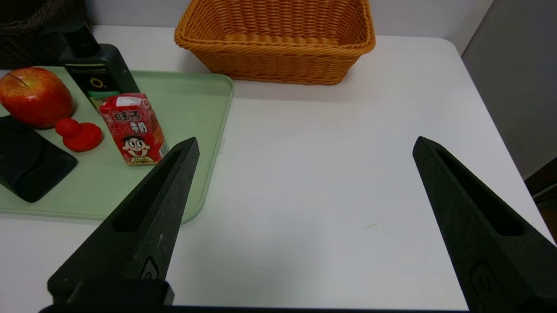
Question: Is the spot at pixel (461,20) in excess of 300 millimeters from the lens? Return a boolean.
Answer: True

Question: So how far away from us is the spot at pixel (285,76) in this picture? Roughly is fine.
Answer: About 460 millimeters.

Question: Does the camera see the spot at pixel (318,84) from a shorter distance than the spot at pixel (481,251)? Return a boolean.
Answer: False

